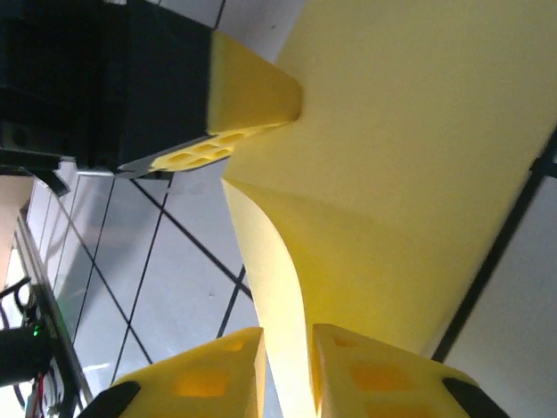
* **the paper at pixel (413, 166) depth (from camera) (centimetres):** 13
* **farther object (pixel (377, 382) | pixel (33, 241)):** pixel (33, 241)
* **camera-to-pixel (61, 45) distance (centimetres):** 12
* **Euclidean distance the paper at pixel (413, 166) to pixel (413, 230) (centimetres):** 2
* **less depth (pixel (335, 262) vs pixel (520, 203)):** pixel (520, 203)
